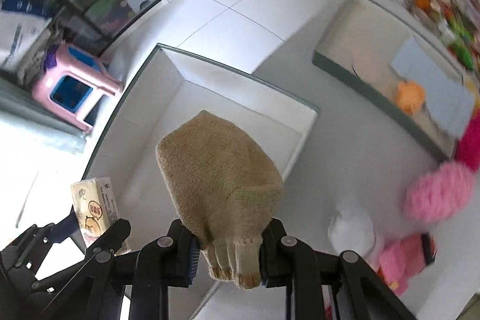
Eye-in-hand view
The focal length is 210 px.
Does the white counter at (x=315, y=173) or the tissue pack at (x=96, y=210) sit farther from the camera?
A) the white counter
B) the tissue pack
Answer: A
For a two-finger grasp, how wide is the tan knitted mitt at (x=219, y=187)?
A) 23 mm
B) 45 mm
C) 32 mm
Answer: B
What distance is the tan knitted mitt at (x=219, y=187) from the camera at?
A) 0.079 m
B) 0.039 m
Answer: A
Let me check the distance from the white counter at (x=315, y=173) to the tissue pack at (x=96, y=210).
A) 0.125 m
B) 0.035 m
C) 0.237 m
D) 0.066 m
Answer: C
